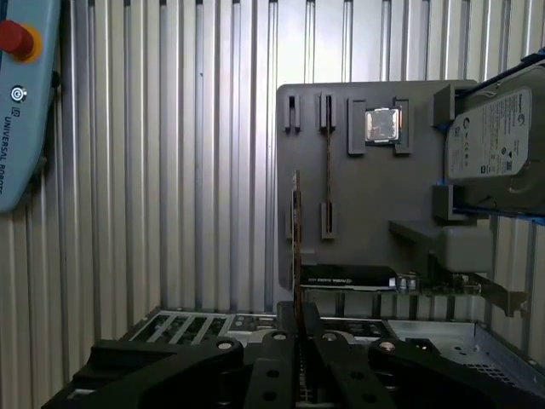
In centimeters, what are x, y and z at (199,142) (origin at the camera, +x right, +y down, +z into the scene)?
(-7.9, -7.0, 36.3)

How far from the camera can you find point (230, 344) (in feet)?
0.350

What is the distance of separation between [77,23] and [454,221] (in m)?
0.452

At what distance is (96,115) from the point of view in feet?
1.206

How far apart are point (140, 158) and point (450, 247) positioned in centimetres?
31.1

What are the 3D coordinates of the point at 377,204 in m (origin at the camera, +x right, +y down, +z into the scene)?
(0.109, -0.004, 0.350)

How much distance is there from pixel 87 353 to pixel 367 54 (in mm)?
454

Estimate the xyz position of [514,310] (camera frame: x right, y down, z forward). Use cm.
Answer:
(17.0, 7.2, 23.4)

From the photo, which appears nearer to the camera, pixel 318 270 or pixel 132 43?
pixel 318 270

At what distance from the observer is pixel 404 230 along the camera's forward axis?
304 millimetres

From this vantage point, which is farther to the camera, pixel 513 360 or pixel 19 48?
pixel 19 48

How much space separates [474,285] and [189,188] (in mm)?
287

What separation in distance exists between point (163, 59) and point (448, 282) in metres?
0.362

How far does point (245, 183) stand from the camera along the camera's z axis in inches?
14.27

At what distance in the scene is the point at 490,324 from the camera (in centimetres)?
35.8

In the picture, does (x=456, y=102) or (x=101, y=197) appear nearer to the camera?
(x=456, y=102)

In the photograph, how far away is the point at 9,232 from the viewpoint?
1.254 ft

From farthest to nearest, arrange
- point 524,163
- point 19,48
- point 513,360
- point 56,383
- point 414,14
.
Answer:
point 56,383 → point 414,14 → point 19,48 → point 513,360 → point 524,163

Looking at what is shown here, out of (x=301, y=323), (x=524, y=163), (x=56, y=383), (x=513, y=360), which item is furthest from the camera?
(x=56, y=383)

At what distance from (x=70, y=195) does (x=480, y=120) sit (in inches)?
16.39

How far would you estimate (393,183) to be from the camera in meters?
0.348

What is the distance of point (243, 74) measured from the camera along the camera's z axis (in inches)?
14.01

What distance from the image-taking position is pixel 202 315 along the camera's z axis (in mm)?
361
